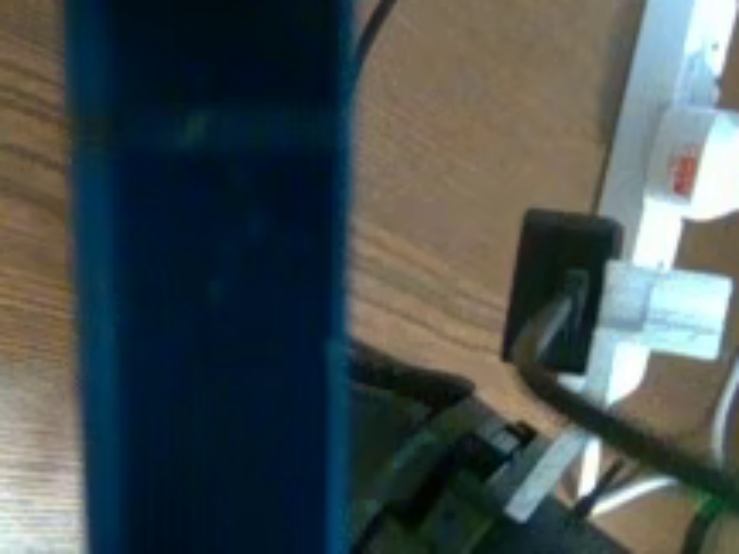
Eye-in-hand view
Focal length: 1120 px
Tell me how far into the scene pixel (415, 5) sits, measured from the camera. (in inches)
15.7 inches
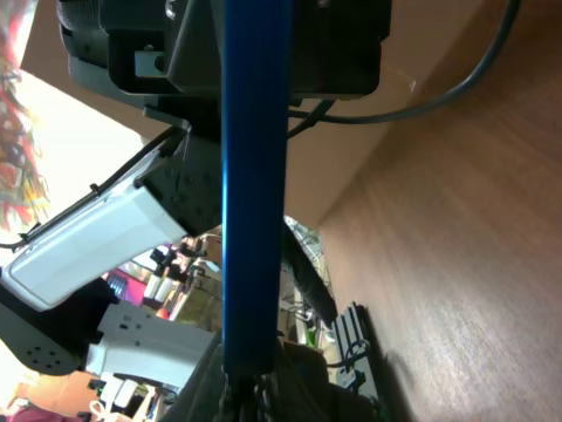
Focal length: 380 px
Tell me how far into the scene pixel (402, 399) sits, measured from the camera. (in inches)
18.7 inches
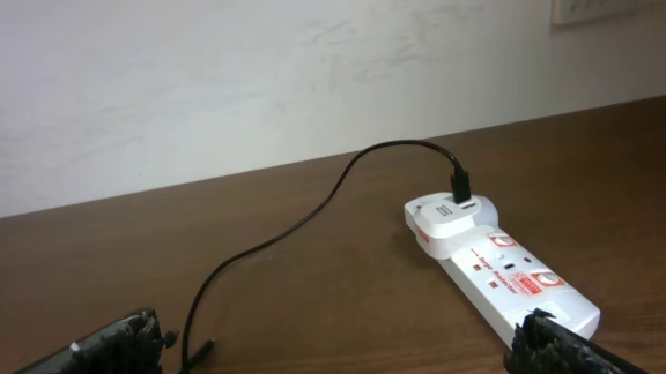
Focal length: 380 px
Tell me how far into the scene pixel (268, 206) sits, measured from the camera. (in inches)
20.6 inches
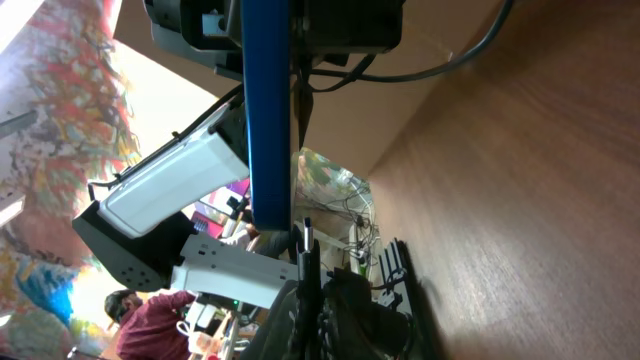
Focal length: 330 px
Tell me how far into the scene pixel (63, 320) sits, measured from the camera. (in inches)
135.7 inches
